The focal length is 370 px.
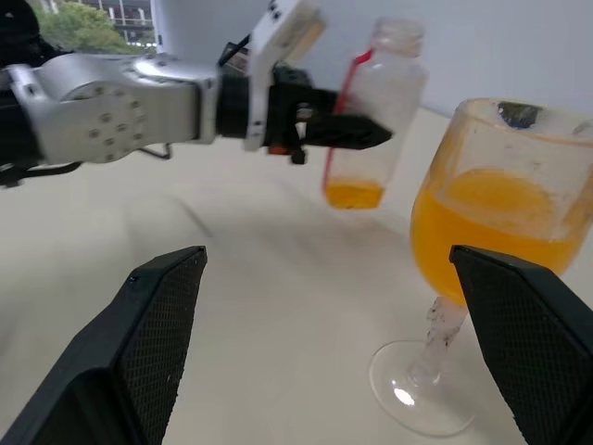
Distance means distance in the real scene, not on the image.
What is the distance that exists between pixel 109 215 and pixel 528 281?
1.215ft

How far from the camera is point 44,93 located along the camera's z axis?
210 millimetres

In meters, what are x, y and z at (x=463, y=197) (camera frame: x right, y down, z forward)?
(0.074, -0.011, 0.153)

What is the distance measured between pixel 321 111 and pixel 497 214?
157mm

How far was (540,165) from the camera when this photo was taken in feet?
0.45

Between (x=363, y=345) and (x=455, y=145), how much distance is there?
0.503ft

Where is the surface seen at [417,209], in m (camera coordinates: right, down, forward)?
(0.063, -0.007, 0.180)

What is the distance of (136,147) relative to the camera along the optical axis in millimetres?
250

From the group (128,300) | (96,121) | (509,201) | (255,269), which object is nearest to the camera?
(128,300)

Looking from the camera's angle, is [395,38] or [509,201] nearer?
[509,201]

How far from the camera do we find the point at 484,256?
9.0 cm

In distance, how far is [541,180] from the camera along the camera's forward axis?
13.7 centimetres

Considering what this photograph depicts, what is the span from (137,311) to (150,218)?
32.1 cm

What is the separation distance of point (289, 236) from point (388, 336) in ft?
0.45

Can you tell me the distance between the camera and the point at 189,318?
0.09 meters

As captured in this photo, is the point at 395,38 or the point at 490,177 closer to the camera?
the point at 490,177

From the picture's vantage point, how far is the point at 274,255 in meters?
0.33

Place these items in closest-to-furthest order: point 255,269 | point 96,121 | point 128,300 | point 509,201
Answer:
point 128,300, point 509,201, point 96,121, point 255,269

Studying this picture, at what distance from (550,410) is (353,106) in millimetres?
245

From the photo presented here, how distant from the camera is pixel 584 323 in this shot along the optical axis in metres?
0.06

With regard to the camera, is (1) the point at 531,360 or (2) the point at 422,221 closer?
(1) the point at 531,360

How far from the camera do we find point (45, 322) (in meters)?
0.25

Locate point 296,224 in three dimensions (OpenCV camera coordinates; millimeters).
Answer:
(6, 1, 373)
